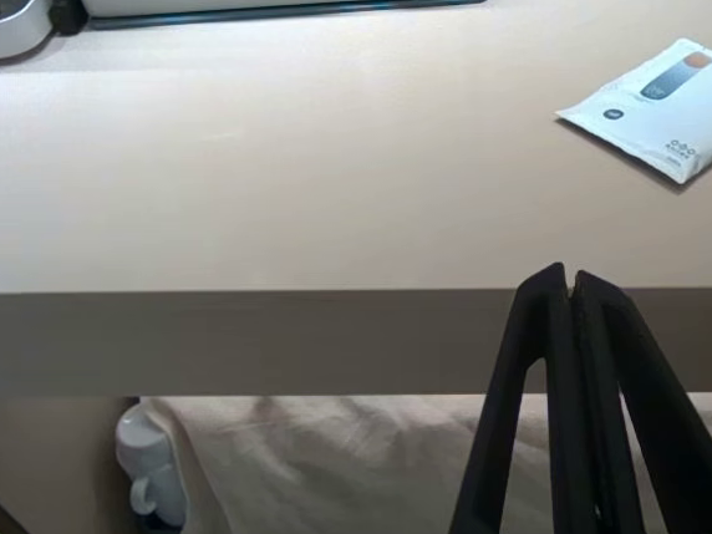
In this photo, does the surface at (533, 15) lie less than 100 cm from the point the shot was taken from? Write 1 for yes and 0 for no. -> 1
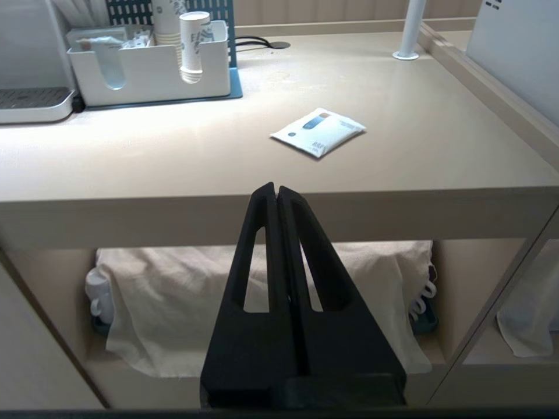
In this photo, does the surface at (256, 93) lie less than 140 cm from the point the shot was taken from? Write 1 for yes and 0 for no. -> 1
